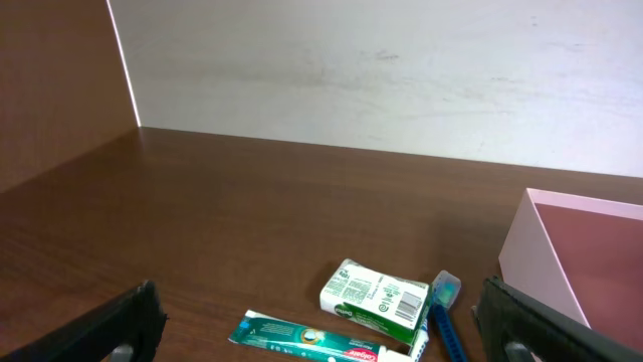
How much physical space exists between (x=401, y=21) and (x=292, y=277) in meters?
0.42

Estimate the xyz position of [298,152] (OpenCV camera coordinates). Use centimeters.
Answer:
(-4.4, -5.5, 61.5)

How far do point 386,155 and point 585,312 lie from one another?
1.226 ft

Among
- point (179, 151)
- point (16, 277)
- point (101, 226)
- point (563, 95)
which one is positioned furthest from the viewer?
point (179, 151)

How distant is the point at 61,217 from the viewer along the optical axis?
41.9 cm

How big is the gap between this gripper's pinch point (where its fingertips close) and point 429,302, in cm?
22.3

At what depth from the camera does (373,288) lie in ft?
0.93

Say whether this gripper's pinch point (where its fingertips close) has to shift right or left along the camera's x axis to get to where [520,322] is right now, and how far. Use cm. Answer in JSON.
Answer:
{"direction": "right", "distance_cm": 4.7}

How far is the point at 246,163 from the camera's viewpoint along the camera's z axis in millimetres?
568

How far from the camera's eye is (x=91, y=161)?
1.847 feet

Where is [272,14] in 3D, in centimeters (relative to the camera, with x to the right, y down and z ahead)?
(-8.4, -28.4, 55.1)

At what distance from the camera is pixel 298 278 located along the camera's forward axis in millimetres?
338

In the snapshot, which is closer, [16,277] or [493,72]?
[16,277]

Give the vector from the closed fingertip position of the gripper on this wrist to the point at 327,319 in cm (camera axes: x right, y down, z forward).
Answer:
(0.5, 9.0, 19.8)

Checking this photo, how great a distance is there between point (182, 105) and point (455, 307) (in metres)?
0.62

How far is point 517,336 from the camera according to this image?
0.08 m

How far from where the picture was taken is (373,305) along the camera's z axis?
10.62 inches

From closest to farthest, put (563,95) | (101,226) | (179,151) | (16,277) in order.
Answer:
(16,277), (101,226), (563,95), (179,151)

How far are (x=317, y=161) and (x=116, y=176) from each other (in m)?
0.33

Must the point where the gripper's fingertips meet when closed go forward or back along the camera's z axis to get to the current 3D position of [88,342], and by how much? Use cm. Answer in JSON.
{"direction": "back", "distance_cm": 2.9}

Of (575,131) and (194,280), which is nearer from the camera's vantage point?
(194,280)

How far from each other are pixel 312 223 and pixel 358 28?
0.33 meters

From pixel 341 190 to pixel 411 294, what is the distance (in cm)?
24.0

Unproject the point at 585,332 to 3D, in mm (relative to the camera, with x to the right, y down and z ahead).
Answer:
(52, 30, 63)

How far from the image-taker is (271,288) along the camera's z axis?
325 millimetres

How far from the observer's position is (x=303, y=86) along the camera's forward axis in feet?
1.97

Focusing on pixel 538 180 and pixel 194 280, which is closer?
pixel 194 280
